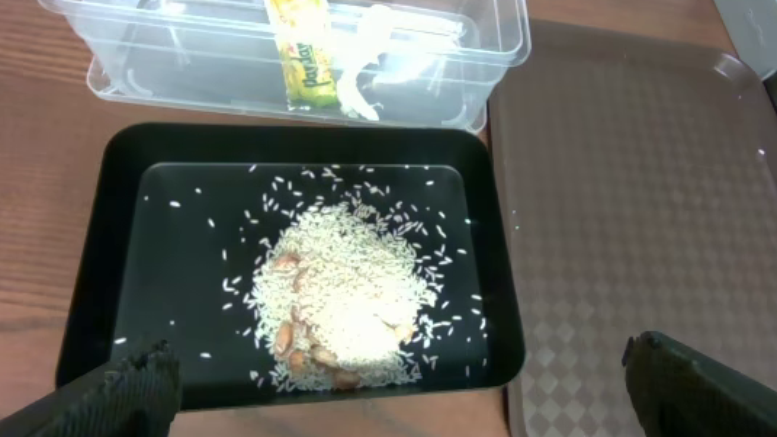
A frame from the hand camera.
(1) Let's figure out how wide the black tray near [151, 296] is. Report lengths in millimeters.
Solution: 191mm.
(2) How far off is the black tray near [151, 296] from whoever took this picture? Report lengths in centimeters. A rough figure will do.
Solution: 31cm.
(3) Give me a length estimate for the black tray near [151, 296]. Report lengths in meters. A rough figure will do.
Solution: 0.28m.
